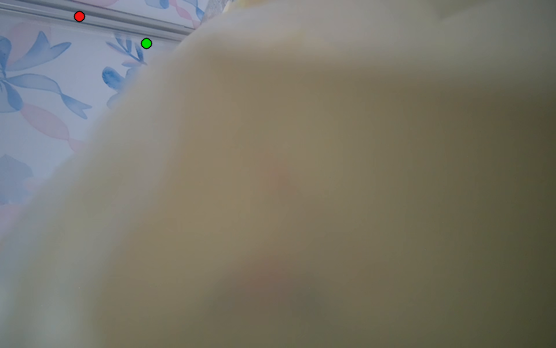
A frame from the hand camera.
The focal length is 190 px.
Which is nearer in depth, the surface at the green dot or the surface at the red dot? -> surface at the red dot
